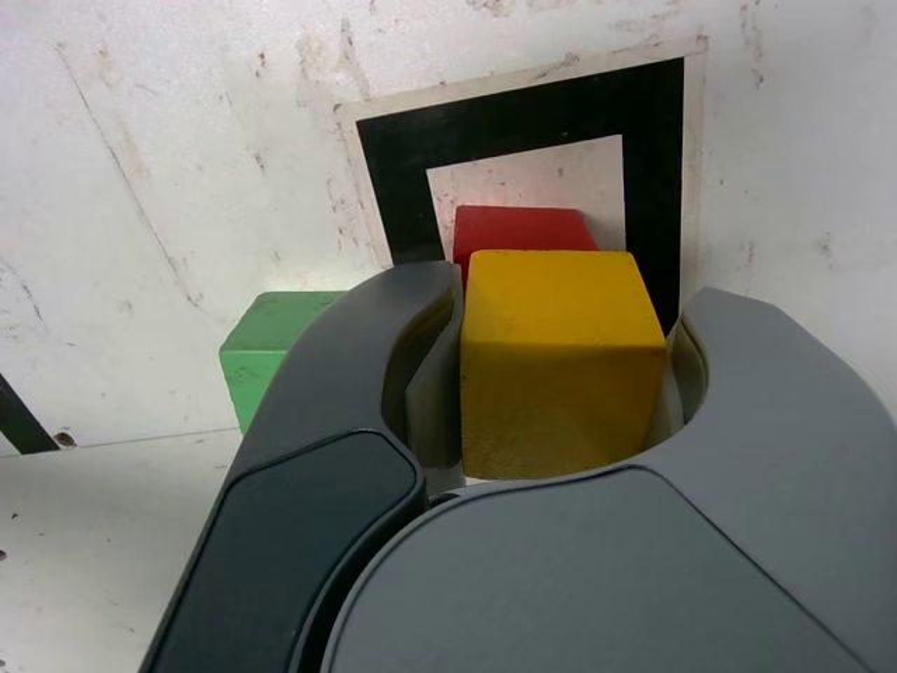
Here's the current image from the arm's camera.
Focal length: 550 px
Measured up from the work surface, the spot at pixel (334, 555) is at 13.9 centimetres.
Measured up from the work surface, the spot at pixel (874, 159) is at 0.0 centimetres.
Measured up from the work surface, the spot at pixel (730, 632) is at 15.0 centimetres.
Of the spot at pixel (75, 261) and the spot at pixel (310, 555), the spot at pixel (75, 261) is lower.
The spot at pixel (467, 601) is 14.6 centimetres above the work surface.
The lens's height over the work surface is 17.8 centimetres.
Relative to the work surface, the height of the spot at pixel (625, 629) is 14.9 centimetres.
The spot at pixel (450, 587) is 14.5 centimetres above the work surface.
